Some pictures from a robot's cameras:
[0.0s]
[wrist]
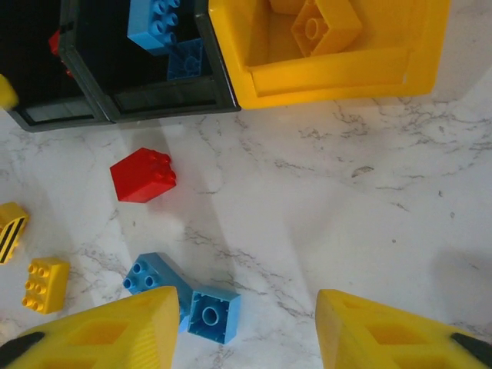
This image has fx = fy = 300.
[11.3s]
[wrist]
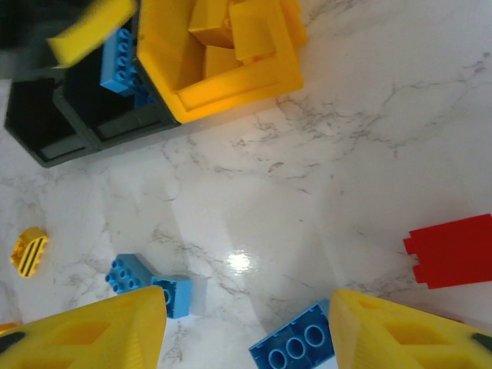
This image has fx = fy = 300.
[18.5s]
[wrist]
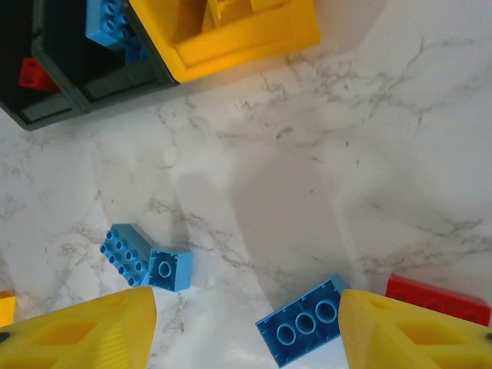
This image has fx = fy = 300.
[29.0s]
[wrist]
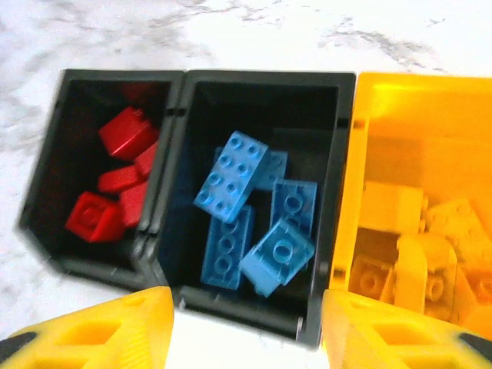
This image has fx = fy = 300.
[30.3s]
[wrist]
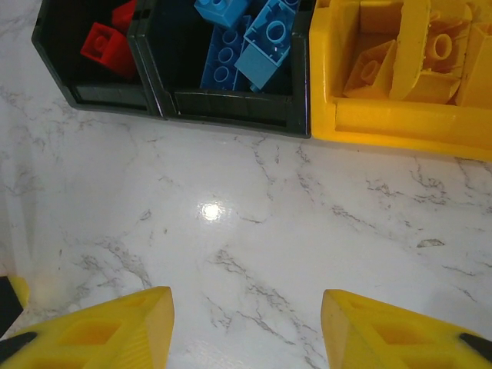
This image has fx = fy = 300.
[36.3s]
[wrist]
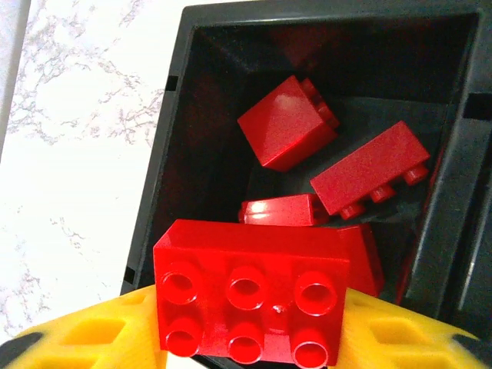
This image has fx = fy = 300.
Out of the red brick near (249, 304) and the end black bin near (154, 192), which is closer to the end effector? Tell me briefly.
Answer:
Nearer: the red brick
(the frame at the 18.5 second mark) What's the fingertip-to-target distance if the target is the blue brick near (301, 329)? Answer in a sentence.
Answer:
The blue brick near (301, 329) is 11.7 cm away.
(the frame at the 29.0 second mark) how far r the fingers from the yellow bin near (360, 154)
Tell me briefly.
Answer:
Something like 12.2 cm.
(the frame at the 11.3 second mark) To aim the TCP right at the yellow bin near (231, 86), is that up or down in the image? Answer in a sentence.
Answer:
Move up in the image.
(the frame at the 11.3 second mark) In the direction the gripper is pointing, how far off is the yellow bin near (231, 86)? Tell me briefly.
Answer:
18.3 cm more.
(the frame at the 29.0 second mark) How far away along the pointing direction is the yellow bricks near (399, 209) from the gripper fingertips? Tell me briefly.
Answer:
11.3 cm in the pointing direction.
